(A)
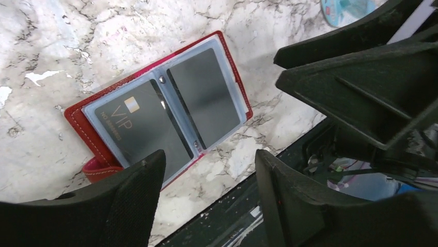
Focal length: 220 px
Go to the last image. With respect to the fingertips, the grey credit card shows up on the left side of the frame.
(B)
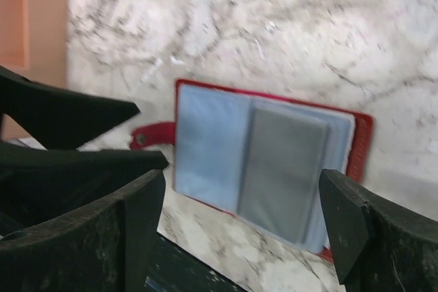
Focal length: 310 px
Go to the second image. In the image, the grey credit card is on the right.
